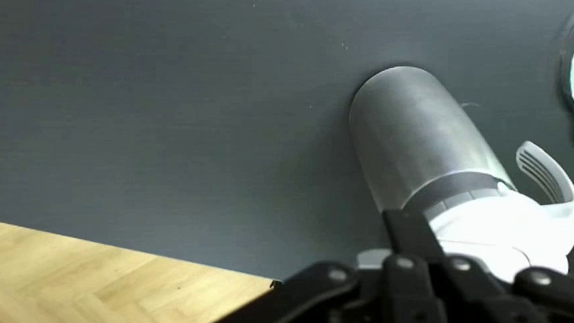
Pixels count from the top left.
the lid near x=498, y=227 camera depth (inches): 9.4
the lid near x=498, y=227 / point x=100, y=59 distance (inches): 14.2
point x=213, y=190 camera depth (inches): 19.8
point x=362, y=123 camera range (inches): 15.9
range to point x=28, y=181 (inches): 19.6
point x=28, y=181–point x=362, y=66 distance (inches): 13.6
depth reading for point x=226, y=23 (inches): 16.9
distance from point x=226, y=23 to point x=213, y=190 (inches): 6.5
